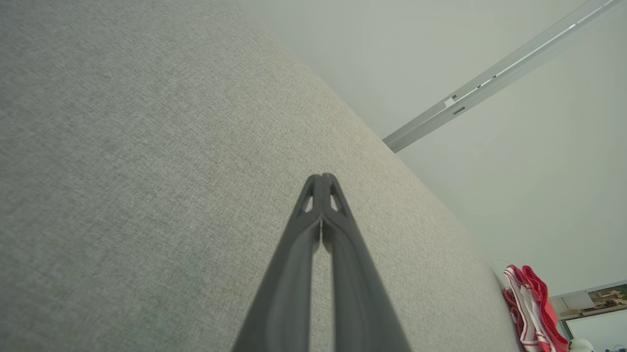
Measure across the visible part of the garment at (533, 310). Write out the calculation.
Physical size ≈ 7.2 cm
Endpoints: (514, 318), (550, 304)
Size in pixels = √((550 − 514)² + (318 − 304)²) = 39 px
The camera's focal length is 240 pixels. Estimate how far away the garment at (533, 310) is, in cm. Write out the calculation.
Depth = focal length × physical size ÷ size in pixels = 240 × 7.2 ÷ 39 = 44.3 cm
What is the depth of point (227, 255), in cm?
15.3
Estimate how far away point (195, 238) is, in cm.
14.6
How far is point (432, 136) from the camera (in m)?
0.781
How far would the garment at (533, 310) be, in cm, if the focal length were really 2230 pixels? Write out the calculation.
Depth = focal length × physical size ÷ size in pixels = 2230 × 7.2 ÷ 39 = 411.7 cm
